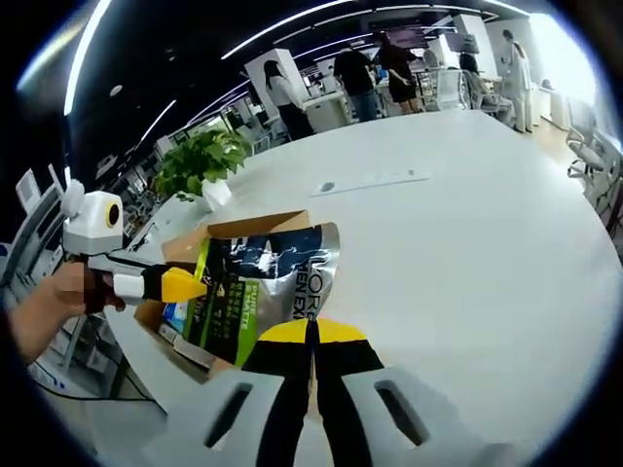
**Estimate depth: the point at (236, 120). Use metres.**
Maybe 5.122 metres.

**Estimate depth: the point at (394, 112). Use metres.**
Around 2.389 metres.

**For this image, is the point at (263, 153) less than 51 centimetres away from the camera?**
Nope

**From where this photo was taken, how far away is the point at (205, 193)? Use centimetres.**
Approximately 66.6 centimetres.

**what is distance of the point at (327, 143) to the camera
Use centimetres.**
It's about 80.2 centimetres away.

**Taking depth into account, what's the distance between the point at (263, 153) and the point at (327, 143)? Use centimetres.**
Somewhere around 50.4 centimetres.

